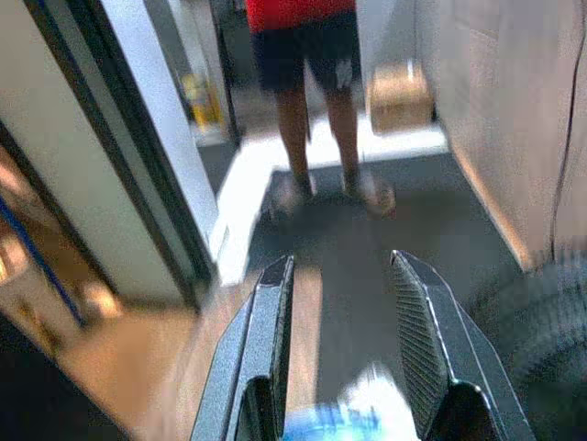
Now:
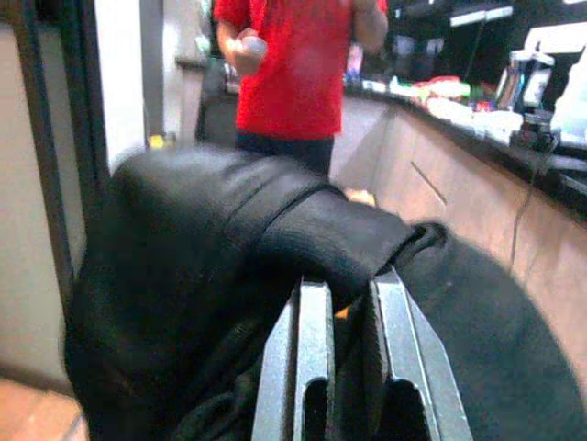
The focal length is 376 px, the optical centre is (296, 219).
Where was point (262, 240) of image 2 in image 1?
out of view
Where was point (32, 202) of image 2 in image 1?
[89, 143]
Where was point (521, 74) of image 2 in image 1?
out of view
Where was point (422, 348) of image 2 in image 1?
on the gripper
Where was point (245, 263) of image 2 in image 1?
moved
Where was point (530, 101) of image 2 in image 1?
out of view
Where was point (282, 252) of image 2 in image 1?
out of view
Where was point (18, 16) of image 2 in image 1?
out of view
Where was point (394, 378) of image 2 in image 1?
on the gripper
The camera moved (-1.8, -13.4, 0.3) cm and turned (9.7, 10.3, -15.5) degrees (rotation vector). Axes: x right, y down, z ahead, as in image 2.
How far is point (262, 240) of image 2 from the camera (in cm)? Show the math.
Match in image 1: out of view, so can't triangulate
Estimated depth ≈ 10.0 cm
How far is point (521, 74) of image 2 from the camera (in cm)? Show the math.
Match in image 1: out of view, so can't triangulate
Estimated depth ≈ 130.1 cm
